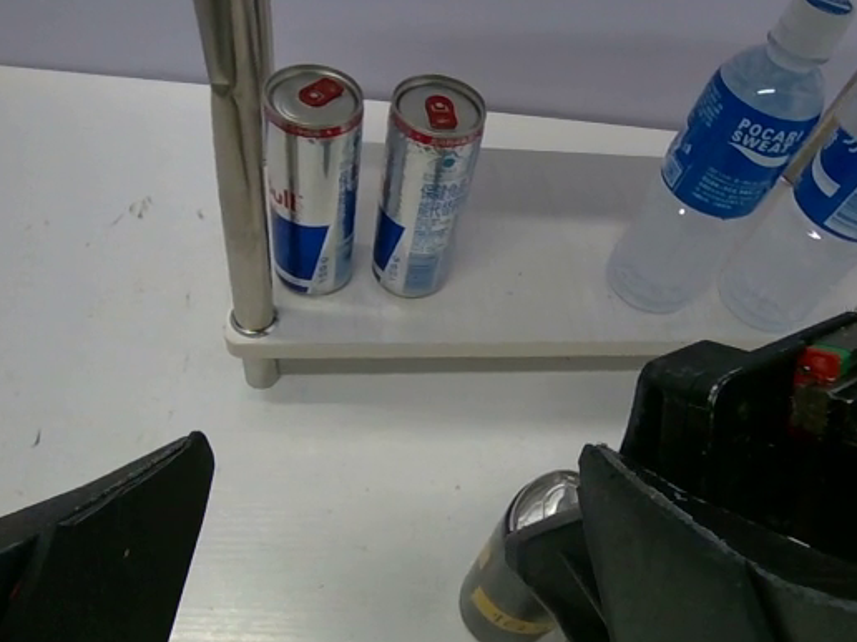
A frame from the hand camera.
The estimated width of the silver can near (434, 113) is 4.8cm.
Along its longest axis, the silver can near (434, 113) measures 13.5cm.
